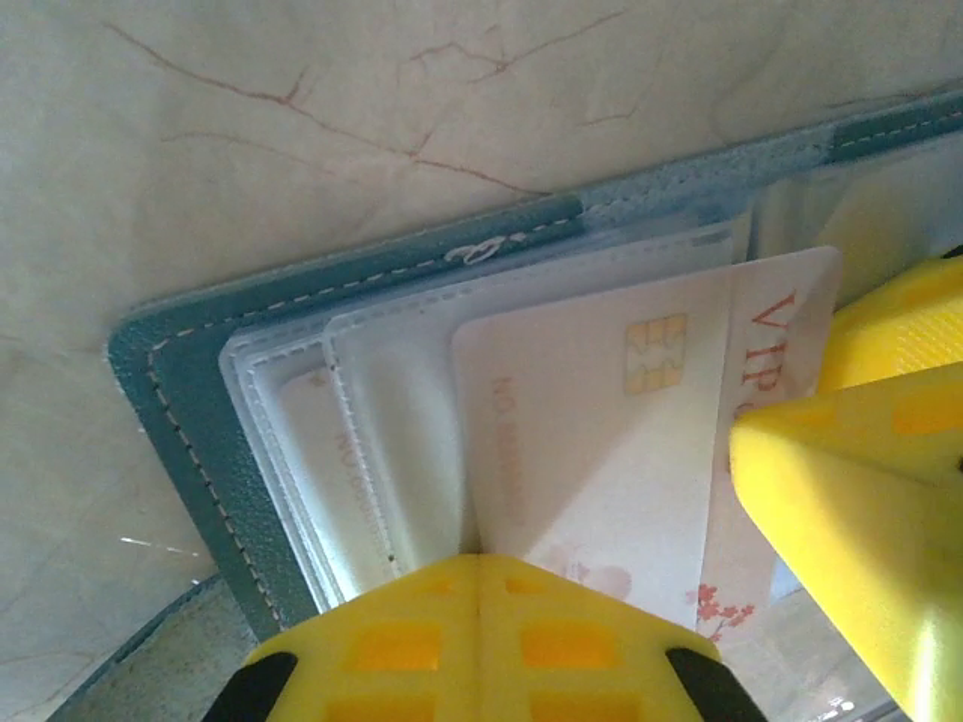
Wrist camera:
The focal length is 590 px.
### Which one is closer to the fingertips here, the holder at [166, 406] or the card at [602, 436]?
The nearer one: the card.

